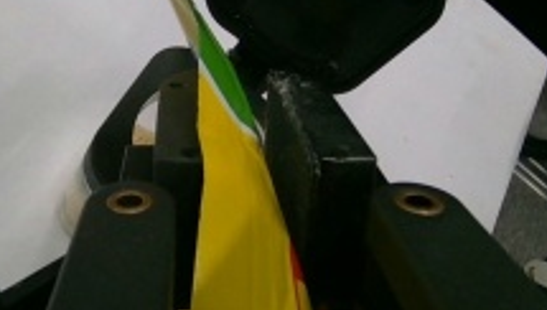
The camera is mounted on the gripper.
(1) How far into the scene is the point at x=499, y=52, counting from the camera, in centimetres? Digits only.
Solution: 45.7
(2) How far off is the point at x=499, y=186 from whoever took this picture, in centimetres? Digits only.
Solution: 40.6
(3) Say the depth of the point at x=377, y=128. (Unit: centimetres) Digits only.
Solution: 37.2
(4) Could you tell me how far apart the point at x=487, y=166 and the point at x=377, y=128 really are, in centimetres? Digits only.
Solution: 8.9
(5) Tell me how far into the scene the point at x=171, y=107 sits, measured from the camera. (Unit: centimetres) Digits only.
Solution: 10.6
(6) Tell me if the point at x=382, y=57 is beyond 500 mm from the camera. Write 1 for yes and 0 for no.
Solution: 0
